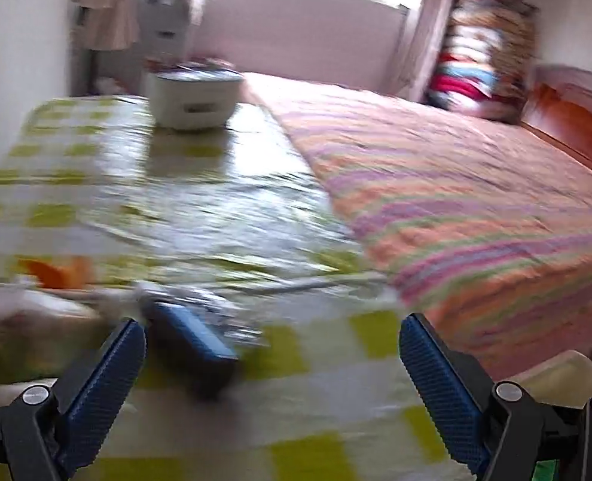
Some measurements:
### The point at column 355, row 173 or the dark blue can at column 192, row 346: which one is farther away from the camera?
The point at column 355, row 173.

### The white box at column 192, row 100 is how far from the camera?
25.5 in.

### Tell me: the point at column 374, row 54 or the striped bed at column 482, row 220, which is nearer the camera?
The striped bed at column 482, row 220.

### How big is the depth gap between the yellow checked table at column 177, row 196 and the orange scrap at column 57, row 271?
8.1 in.

